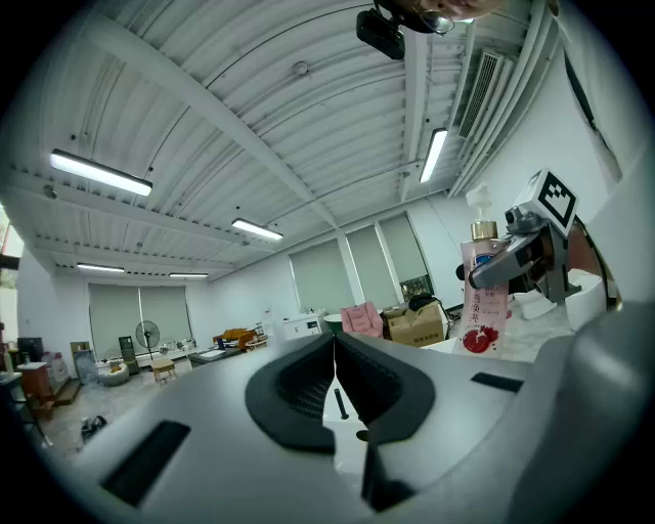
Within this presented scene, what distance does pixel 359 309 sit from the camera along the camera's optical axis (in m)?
2.73

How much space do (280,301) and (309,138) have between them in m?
3.90

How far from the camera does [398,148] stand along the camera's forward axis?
6.030 ft

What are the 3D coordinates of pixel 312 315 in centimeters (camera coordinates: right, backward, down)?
(-39.0, -345.2, 130.2)

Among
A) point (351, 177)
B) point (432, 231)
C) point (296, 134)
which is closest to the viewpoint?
point (296, 134)

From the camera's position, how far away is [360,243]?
3839mm

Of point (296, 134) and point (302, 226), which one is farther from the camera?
point (302, 226)

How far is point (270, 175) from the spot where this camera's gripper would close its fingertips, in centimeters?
224.6

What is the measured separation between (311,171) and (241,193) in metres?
1.08

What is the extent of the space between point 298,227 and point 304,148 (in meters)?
2.17

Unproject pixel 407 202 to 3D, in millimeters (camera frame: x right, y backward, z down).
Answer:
(1927, -3428, -1424)

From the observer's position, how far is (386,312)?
269.9cm

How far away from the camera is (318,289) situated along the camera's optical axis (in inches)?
158.21

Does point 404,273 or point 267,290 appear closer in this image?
point 404,273

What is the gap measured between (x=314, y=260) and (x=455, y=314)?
3.66 m

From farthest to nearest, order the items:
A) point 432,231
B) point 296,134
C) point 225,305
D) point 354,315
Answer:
point 225,305 > point 432,231 > point 354,315 > point 296,134

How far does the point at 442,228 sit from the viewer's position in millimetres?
3110

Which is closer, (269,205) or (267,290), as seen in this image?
(269,205)

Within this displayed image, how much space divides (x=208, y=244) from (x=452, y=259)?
221.01 inches

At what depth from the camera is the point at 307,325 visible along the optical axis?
3.41 metres

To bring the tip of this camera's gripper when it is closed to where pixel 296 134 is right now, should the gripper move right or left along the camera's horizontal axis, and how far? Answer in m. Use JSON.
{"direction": "left", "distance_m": 0.363}

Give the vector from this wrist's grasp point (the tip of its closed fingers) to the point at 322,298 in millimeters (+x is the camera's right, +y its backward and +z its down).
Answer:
(-179, -3846, 955)

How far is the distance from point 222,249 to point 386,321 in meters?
4.10

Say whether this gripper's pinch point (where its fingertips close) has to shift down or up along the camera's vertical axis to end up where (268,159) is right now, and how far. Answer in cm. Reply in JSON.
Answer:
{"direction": "up", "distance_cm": 113.4}

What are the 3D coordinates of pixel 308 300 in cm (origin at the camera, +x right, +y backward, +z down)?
(-56.3, -406.6, 109.8)

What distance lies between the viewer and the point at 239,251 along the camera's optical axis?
12.995 ft

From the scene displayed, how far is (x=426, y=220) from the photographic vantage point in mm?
3257
